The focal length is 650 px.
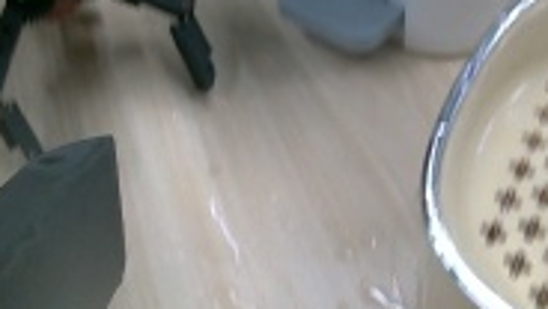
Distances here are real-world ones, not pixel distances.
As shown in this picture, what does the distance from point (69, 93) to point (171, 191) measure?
0.321ft

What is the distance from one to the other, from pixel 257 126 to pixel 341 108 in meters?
0.046

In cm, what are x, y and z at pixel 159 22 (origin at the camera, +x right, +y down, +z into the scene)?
(-7.1, -8.3, 40.8)

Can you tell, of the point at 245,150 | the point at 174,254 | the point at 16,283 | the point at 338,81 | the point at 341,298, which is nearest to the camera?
the point at 16,283

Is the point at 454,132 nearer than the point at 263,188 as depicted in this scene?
Yes

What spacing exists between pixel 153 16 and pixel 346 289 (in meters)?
0.221

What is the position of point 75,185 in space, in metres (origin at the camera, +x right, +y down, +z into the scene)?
(-0.022, 0.003, 0.074)

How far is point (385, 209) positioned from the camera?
0.311 m

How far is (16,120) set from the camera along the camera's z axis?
0.317 metres

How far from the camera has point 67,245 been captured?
0.072 m

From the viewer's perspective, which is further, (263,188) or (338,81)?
(338,81)

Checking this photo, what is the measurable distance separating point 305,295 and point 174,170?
9.7cm

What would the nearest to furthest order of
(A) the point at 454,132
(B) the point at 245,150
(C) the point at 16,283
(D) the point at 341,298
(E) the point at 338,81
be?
(C) the point at 16,283 → (A) the point at 454,132 → (D) the point at 341,298 → (B) the point at 245,150 → (E) the point at 338,81

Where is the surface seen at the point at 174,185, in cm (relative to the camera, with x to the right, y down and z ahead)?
(-5.0, 1.6, 33.1)

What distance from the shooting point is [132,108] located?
1.199 ft

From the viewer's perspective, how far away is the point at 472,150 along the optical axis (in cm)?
19.8

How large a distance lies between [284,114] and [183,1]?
81 mm

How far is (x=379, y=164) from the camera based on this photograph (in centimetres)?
32.7

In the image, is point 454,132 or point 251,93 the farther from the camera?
point 251,93

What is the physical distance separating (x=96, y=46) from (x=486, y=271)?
296 millimetres

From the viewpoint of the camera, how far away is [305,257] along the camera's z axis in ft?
0.983

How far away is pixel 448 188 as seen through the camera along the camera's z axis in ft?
0.568

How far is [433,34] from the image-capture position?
35.3cm
